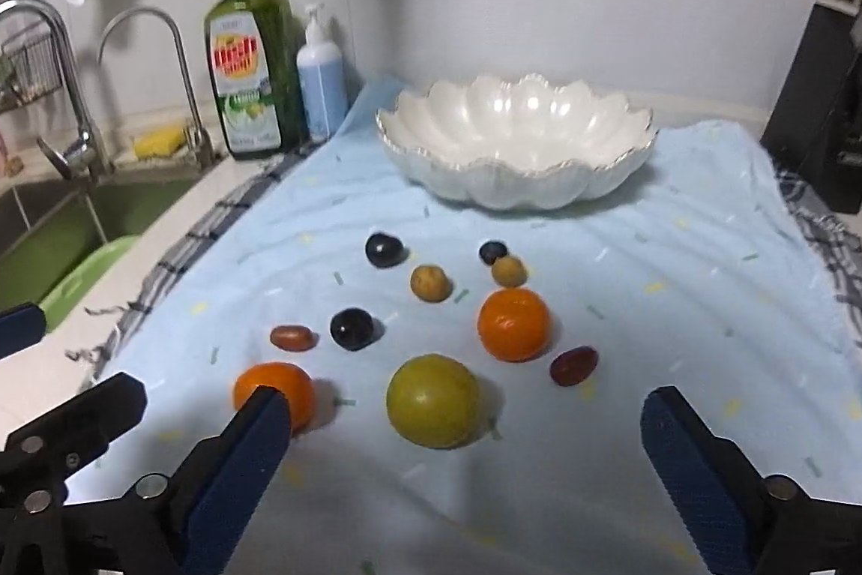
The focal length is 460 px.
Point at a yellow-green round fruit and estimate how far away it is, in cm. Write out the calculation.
Pixel: (432, 400)
Opposite edges: (386, 401), (480, 401)
Span in pixels = 480 − 386 = 94 px
Physical span ≈ 4.7 cm
Distance from the camera = focal length × physical span ÷ span in pixels = 460 × 4.7 ÷ 94 = 23.0 cm
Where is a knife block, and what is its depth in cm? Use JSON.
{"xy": [806, 136], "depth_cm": 42.5}
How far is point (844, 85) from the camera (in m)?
0.338
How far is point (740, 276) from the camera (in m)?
0.329
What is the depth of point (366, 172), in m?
0.499
